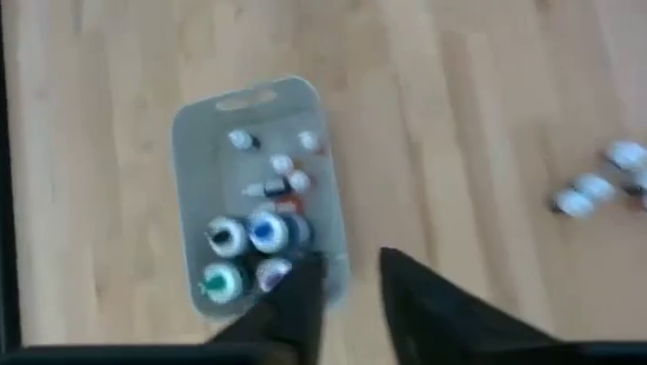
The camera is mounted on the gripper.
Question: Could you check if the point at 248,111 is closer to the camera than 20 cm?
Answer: No.

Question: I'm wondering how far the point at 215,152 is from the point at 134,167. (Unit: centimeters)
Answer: 11.1 cm.

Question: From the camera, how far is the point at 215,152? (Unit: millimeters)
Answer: 407 mm.

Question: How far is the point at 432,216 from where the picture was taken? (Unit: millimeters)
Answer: 364 mm.

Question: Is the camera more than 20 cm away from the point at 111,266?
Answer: Yes.

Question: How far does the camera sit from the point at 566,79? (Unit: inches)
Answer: 13.9 in.

